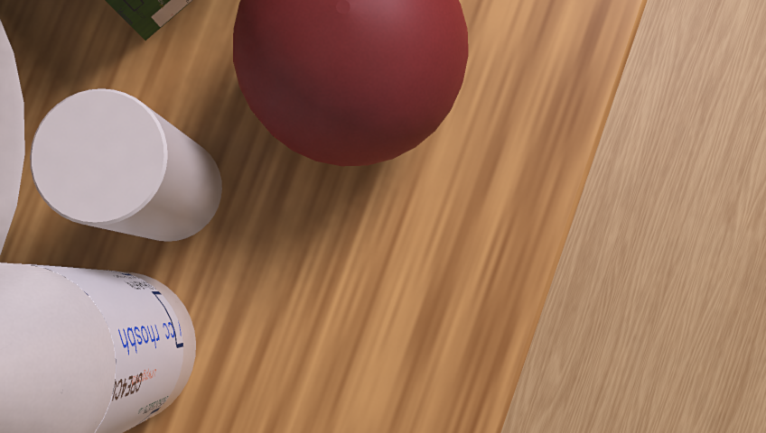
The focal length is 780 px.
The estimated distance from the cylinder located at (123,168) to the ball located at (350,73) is 6.1 cm.
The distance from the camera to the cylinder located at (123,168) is 19.1 cm.
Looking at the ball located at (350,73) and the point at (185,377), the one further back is the point at (185,377).
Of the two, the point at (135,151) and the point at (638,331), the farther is the point at (638,331).
